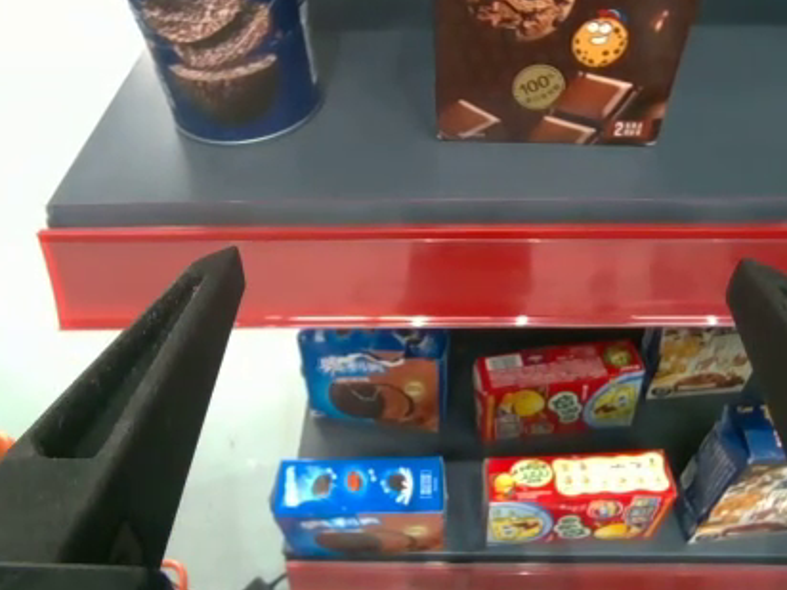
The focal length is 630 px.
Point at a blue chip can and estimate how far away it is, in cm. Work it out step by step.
Pixel: (220, 8)
Opposite edges: (153, 55), (306, 33)
Size in the image = sqrt((306 - 153)^2 + (55 - 33)^2) = 155 px
Real size: about 5.6 cm
Depth = focal length * real size / size in the image = 630 * 5.6 / 155 = 22.8 cm
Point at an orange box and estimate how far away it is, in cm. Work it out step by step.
Pixel: (591, 495)
Opposite edges: (488, 501), (675, 493)
Size in the image = sqrt((675 - 488)^2 + (501 - 493)^2) = 187 px
Real size: about 14.1 cm
Depth = focal length * real size / size in the image = 630 * 14.1 / 187 = 47.5 cm
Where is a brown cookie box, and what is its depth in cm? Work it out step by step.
Pixel: (535, 92)
Opposite edges: (436, 52), (680, 52)
Size in the image = 680 - 436 = 244 px
Real size: about 8.3 cm
Depth = focal length * real size / size in the image = 630 * 8.3 / 244 = 21.4 cm
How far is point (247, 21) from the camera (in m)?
0.216
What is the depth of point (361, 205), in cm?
22.6
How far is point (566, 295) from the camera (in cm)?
23.2
